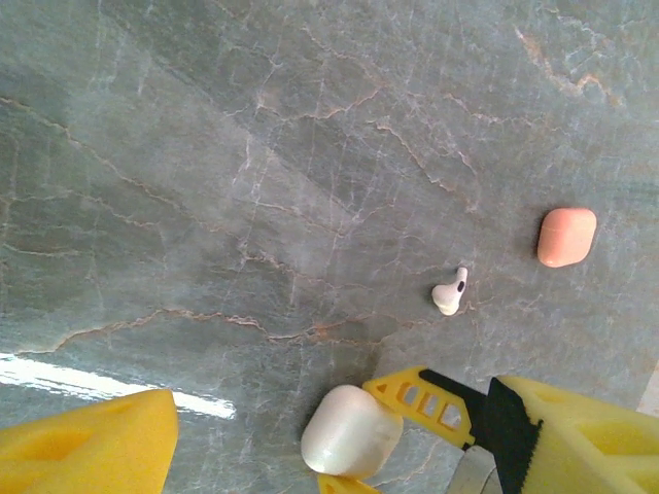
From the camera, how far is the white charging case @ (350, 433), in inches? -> 7.6
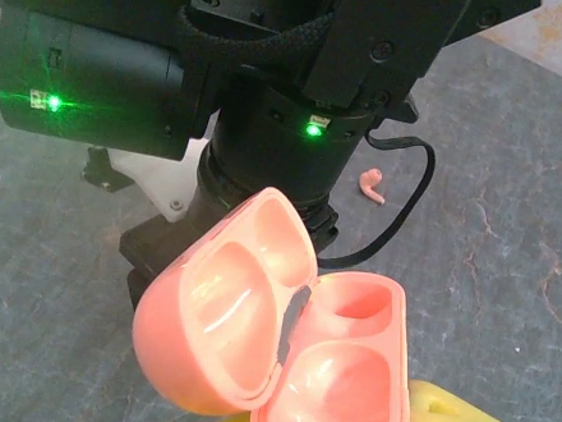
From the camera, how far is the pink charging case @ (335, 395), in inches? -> 2.9
